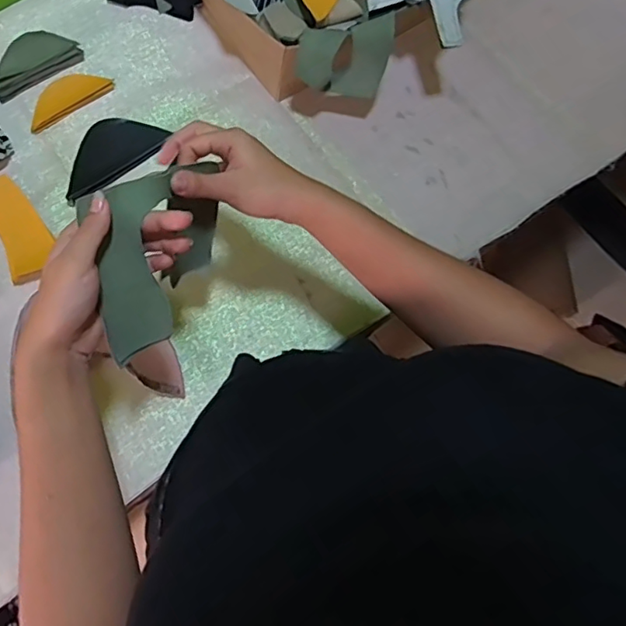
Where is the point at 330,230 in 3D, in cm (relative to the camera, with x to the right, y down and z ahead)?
(0.9, -6.6, 42.1)

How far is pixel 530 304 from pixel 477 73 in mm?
399

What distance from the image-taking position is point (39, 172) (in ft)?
1.909

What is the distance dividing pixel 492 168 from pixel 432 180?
72 millimetres

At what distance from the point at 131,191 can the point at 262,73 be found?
34.2cm

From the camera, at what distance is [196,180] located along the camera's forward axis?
38.5 cm

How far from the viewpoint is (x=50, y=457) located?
34.0cm

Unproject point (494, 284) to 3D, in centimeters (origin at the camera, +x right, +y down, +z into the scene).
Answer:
(12.1, -2.7, 43.1)

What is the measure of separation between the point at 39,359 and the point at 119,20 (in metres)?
0.508

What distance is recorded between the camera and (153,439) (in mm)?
576

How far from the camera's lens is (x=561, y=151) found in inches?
27.71

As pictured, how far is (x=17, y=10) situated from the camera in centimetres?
62.6

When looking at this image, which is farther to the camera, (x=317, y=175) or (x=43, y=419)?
(x=317, y=175)

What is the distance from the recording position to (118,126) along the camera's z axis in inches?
23.44

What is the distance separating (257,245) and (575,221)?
3.795 feet

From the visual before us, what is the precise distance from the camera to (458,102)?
2.258ft

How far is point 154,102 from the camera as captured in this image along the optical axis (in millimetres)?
620

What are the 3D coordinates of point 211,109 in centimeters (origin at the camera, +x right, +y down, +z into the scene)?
(-12.6, -25.3, 63.4)

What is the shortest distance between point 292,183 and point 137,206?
11.9 cm
